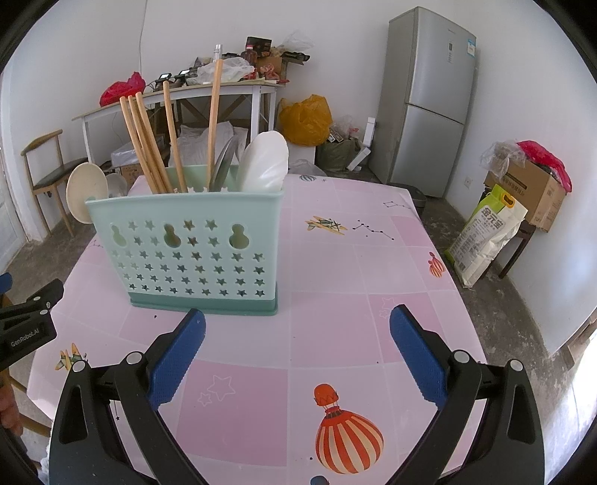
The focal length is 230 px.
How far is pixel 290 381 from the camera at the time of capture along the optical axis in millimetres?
189

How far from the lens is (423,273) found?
31.6cm

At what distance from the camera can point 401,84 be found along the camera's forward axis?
1.31 meters

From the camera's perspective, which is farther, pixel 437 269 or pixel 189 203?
pixel 437 269

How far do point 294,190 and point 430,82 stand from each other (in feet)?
5.24

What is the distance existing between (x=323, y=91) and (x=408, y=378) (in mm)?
2167

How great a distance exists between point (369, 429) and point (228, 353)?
156 mm

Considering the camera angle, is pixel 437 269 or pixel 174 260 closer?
pixel 174 260

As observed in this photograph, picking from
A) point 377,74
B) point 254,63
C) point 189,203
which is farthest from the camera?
point 377,74

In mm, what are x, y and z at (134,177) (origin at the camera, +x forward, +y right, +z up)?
(1133, -1012, 432)

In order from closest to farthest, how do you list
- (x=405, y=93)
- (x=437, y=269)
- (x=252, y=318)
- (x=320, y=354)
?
(x=320, y=354), (x=252, y=318), (x=437, y=269), (x=405, y=93)

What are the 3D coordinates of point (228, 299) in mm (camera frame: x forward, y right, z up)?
(223, -68, -54)

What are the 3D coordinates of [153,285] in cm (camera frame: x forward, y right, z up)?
(20.4, -14.9, -4.0)

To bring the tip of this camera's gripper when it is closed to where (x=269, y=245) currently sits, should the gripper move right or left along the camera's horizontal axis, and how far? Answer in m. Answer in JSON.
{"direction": "left", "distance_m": 0.022}

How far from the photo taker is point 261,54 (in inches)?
49.70

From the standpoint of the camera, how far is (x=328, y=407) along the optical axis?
16.9cm

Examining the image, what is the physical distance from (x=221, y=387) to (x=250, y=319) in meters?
0.08

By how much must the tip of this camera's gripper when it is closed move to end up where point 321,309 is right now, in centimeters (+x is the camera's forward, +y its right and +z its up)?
(12.9, 2.9, -3.7)

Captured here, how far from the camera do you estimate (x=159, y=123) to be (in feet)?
4.76

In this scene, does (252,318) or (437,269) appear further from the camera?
(437,269)

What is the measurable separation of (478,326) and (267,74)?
2.04 meters

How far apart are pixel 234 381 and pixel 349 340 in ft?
0.41

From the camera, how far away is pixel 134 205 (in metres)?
0.15

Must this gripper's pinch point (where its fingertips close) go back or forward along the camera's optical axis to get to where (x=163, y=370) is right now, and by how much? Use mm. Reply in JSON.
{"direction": "back", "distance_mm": 69}

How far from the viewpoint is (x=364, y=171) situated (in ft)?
6.61

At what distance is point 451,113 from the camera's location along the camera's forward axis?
1265mm

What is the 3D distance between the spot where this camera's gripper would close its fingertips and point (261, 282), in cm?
9.1
